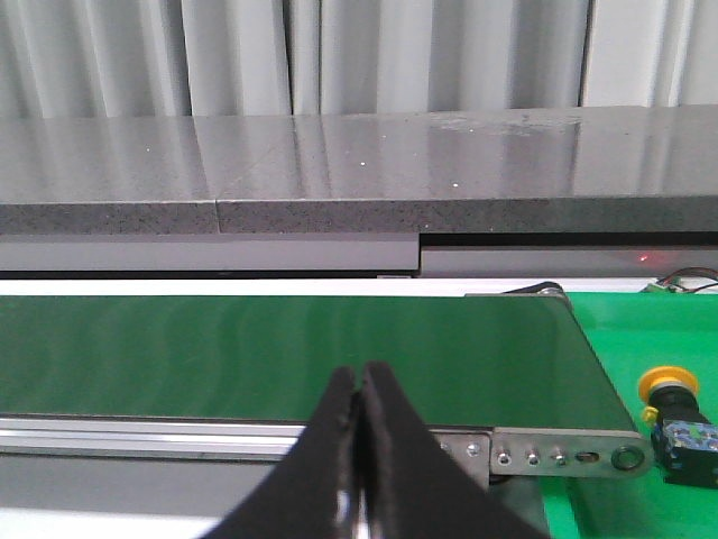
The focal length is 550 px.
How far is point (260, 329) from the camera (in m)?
0.40
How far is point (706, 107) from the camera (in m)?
1.07
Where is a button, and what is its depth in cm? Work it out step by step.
Location: (677, 418)
Edge pixels: (666, 366), (698, 487)
Size in the image = sqrt((698 - 666)^2 + (487 - 366)^2) = 125 px
Real size: about 8.3 cm
Depth = focal length * real size / size in the image = 550 * 8.3 / 125 = 36.5 cm
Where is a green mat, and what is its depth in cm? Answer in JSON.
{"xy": [663, 327], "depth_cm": 49.3}
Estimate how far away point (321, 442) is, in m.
0.08
